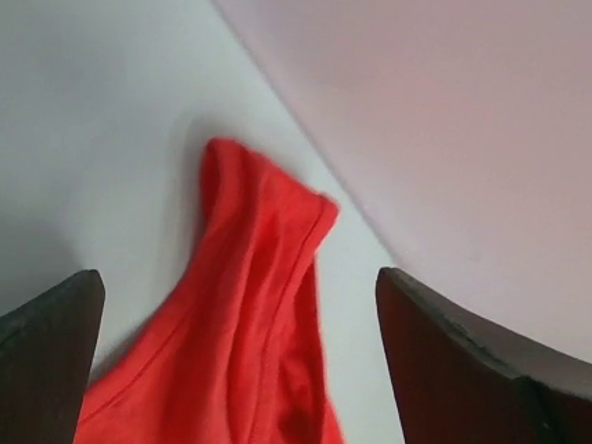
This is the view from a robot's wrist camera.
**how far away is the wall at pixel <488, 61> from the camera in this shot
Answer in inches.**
The wall at pixel <488, 61> sits about 6.5 inches away.

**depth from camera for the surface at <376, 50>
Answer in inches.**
It's roughly 6.9 inches from the lens.

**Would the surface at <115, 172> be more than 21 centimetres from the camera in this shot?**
no

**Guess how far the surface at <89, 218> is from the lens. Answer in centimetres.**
The camera is 14.8 centimetres from the surface at <89, 218>.

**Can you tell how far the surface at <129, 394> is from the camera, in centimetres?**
It's roughly 16.3 centimetres from the lens.

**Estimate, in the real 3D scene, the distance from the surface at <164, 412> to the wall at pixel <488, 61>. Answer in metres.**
approx 0.147 metres

